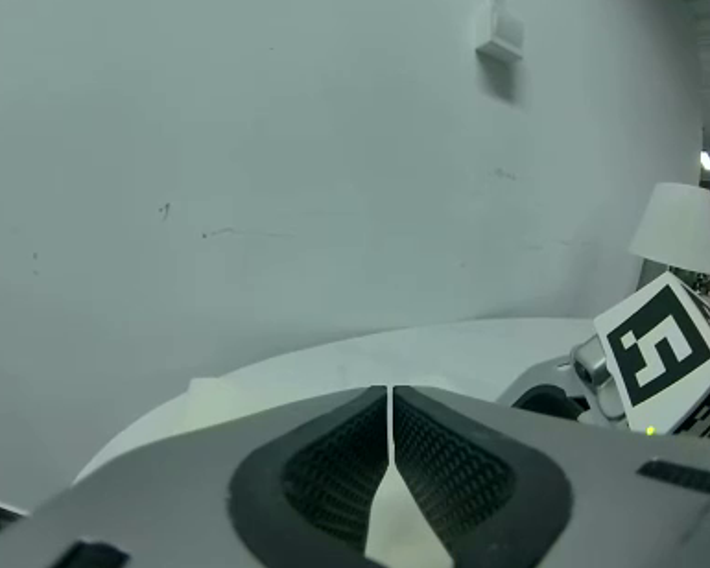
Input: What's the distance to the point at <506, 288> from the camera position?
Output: Close to 57.0cm.
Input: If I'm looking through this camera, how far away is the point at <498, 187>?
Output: Approximately 47.8cm.
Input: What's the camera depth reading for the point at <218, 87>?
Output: The point at <218, 87> sits about 30.4cm away.
